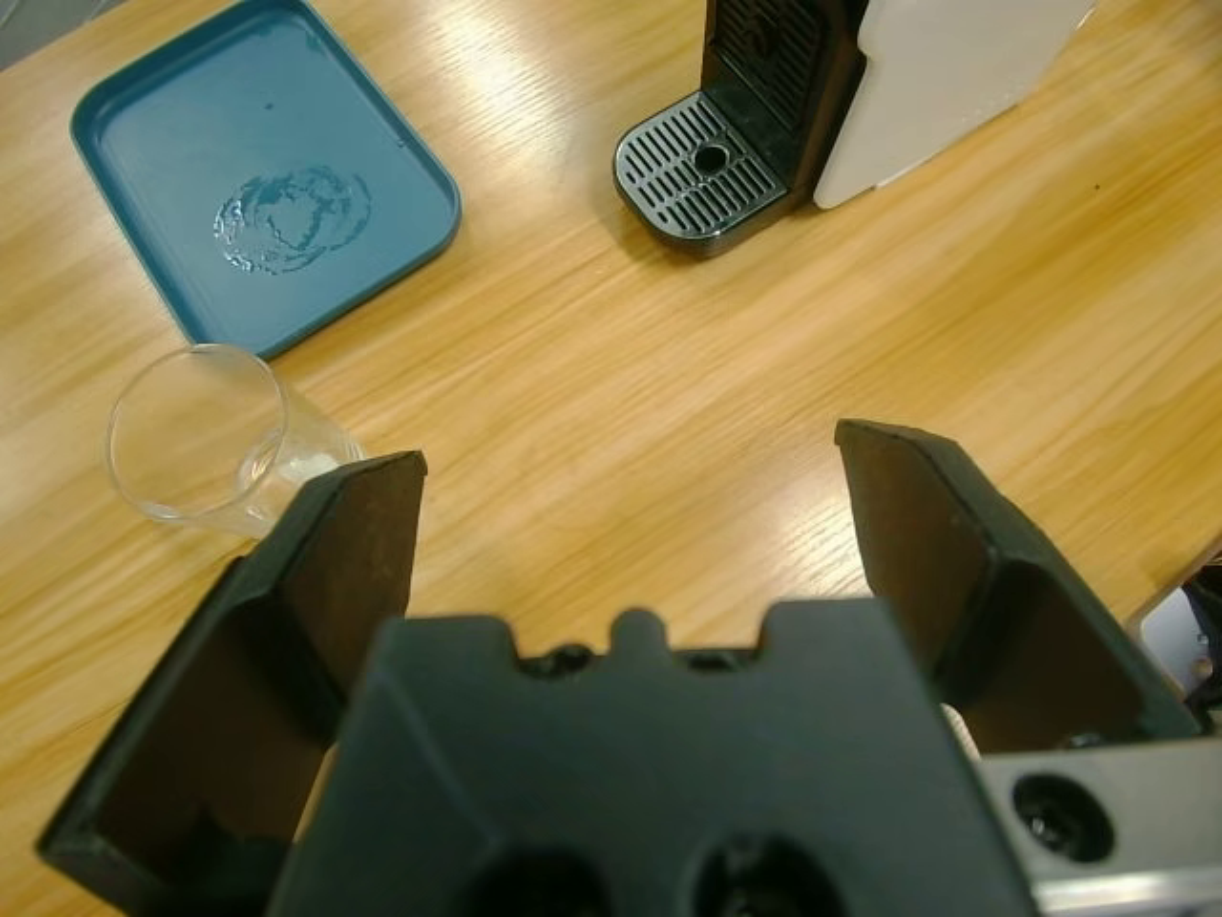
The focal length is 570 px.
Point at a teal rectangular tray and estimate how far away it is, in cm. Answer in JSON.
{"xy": [268, 165], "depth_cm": 34.1}
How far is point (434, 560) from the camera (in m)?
0.290
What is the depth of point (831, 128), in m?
0.276
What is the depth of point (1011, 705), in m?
0.079
